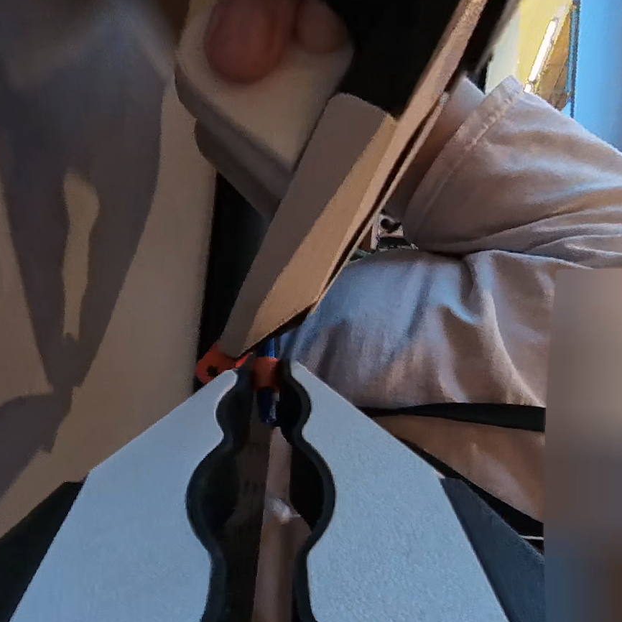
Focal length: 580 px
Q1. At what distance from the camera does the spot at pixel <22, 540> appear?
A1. 7.7 cm, roughly.

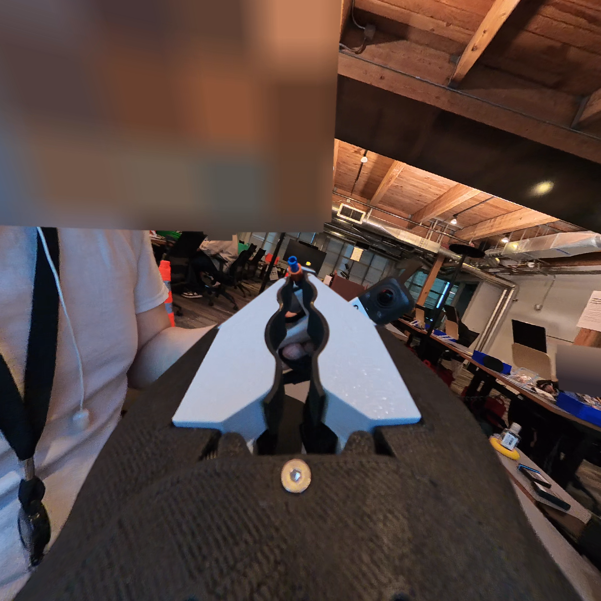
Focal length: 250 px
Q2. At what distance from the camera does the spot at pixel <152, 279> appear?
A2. 35.2 cm, roughly.

